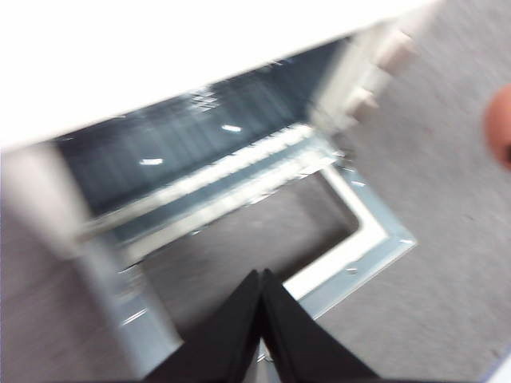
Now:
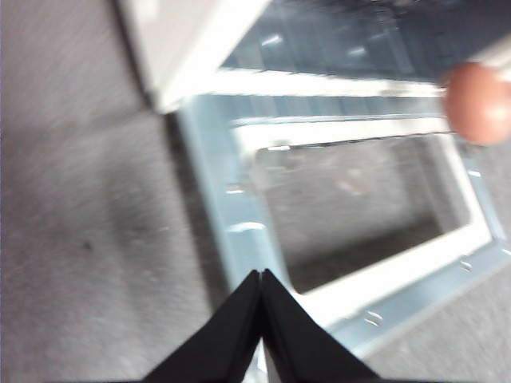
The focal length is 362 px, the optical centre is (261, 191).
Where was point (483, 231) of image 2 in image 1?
[376, 232]
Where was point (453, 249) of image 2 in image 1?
[337, 262]
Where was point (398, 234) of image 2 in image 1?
[307, 258]
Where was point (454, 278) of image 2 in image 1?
[337, 287]
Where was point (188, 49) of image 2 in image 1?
[52, 236]
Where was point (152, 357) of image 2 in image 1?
out of view
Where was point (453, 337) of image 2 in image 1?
[380, 327]
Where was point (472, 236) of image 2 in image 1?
[360, 242]
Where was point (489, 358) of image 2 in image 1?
[431, 333]
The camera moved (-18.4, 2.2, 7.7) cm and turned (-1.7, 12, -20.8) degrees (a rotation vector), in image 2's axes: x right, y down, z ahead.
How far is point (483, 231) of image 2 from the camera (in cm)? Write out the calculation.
Match in image 1: (376, 232)
Lens distortion: small
Corrected for the turn = (376, 232) rotated by (1.7, -12, 20.8) degrees = (279, 243)
Disparity in x = 279 - 483 = -204 px
Pixels from centre = 279 - 261 = 18 px
Depth = (focal length * move right - pixels from centre * move ahead) / disparity = (362 * (-18.4) - 18 * 7.7) / (-204) = (-6660.8 - 138.6) / (-204) = -6799.4 / (-204) = 33.3 cm
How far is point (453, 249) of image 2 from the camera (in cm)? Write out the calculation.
Match in image 1: (337, 262)
Lens distortion: small
Corrected for the turn = (337, 262) rotated by (1.7, -12, 20.8) degrees = (234, 259)
Disparity in x = 234 - 453 = -219 px
Pixels from centre = 234 - 261 = -27 px
Depth = (focal length * move right - pixels from centre * move ahead) / disparity = (362 * (-18.4) - (-27) * 7.7) / (-219) = (-6660.8 - (-207.9)) / (-219) = -6452.9 / (-219) = 29.5 cm
